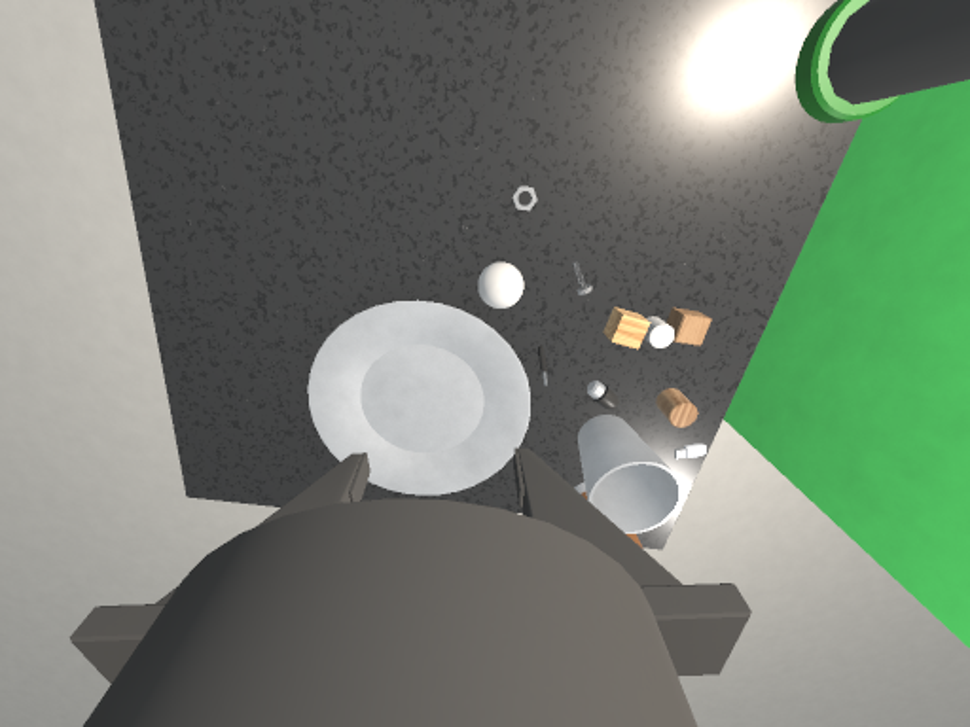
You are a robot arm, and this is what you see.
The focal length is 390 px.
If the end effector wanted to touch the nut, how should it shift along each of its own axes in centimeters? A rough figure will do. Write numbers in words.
six centimetres to the right; five centimetres up; twenty-eight centimetres forward

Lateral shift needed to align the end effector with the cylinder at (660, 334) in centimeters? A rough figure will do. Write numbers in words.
nineteen centimetres to the right

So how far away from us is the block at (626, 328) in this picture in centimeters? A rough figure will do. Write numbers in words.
thirty-eight centimetres

